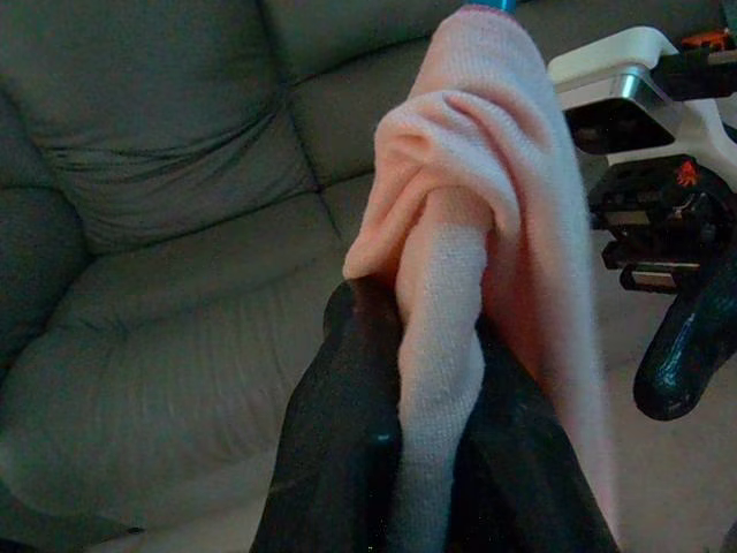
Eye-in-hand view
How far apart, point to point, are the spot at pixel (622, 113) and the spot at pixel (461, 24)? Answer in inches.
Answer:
Around 5.4in.
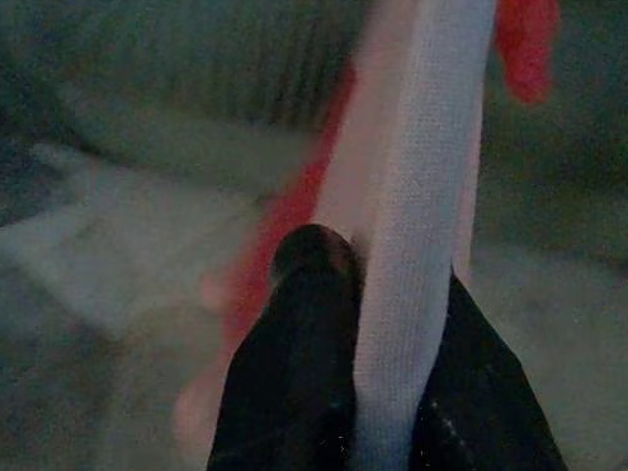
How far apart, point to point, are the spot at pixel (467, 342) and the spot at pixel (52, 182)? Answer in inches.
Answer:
Around 38.2in.
